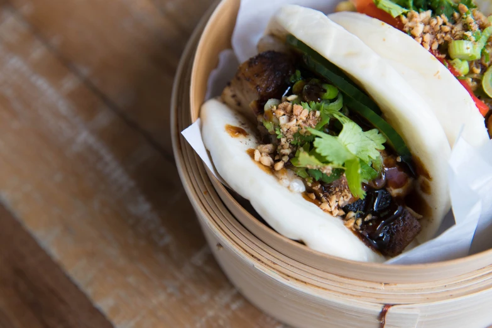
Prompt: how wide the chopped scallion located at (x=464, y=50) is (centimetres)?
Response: 0.9 cm

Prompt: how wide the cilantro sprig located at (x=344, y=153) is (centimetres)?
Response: 3.3 cm

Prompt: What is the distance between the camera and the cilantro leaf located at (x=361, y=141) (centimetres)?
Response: 25.8 cm

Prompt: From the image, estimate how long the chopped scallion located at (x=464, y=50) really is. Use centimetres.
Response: 1.4 cm

